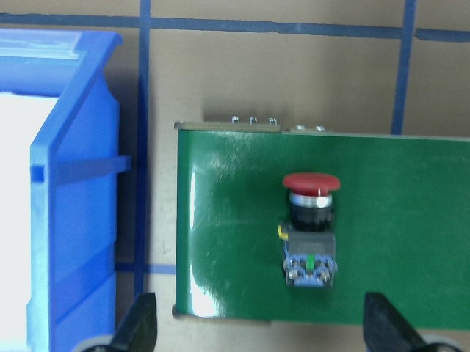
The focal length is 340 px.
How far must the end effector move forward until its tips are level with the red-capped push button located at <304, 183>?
3.6 in

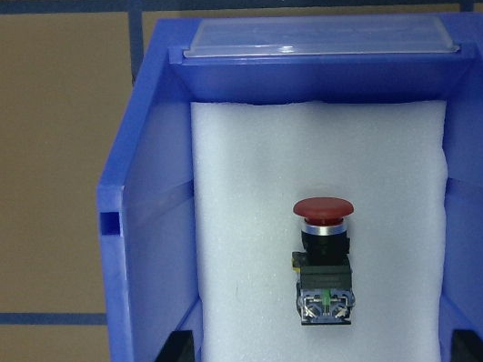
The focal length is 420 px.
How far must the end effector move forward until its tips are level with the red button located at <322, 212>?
3.9 in

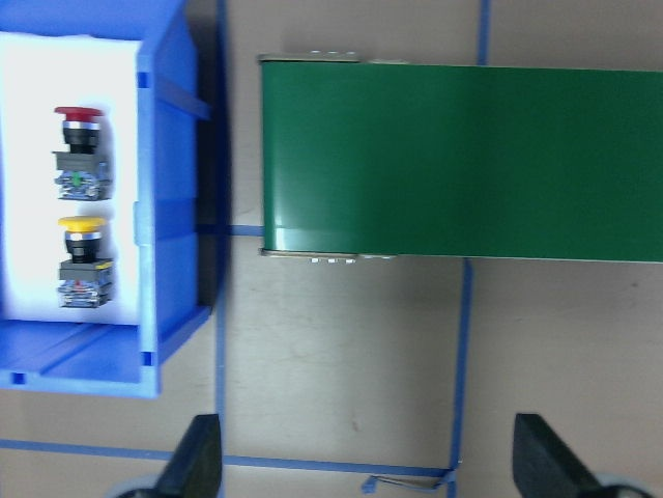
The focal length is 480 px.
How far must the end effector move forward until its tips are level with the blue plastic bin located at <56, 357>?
8.0 in

